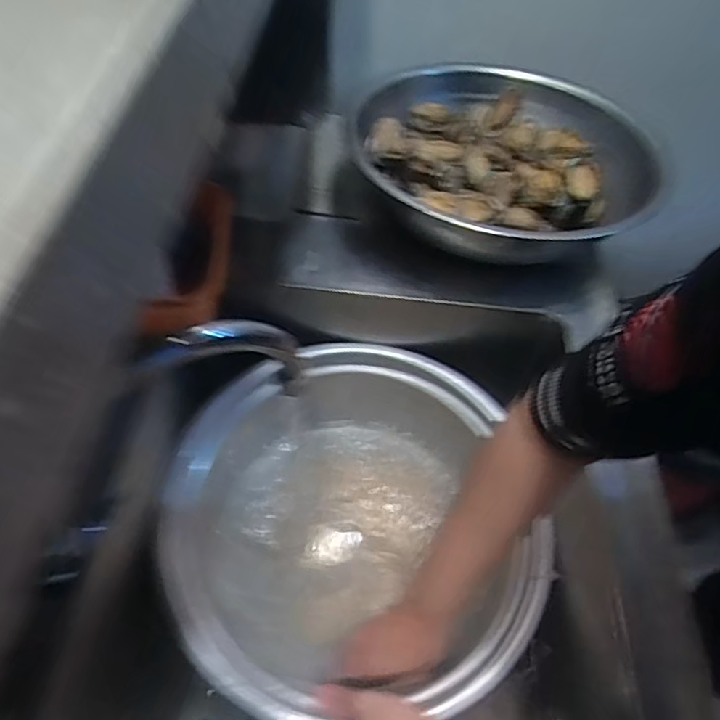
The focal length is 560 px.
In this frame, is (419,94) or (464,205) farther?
(419,94)

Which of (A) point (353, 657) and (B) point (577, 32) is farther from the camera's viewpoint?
(B) point (577, 32)

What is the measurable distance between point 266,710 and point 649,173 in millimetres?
747

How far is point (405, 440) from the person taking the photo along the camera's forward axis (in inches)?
32.77

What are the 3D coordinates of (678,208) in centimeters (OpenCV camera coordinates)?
(40.9, -19.4, 72.8)

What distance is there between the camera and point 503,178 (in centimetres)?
70.8

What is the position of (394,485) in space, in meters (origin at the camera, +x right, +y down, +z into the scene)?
(0.049, 0.180, 0.792)

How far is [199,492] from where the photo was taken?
2.354 ft

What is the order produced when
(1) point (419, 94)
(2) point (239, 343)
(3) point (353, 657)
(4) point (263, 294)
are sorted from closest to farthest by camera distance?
(2) point (239, 343), (3) point (353, 657), (4) point (263, 294), (1) point (419, 94)

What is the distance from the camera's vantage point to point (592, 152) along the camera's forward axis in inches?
28.24

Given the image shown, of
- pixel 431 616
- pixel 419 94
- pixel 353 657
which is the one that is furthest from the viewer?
pixel 419 94

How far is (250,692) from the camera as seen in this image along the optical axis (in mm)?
524

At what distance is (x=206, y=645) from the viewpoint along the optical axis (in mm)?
544

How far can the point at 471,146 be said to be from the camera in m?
0.714

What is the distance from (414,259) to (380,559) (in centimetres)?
39.6

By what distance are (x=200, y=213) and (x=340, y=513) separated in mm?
430

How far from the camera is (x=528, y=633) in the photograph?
1.881ft

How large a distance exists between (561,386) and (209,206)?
1.406ft

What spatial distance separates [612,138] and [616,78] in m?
0.131

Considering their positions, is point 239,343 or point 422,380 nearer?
point 239,343

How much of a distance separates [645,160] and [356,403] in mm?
499

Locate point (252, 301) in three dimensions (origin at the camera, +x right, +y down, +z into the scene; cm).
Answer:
(-13.7, -7.4, 70.9)

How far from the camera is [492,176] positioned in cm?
70.0
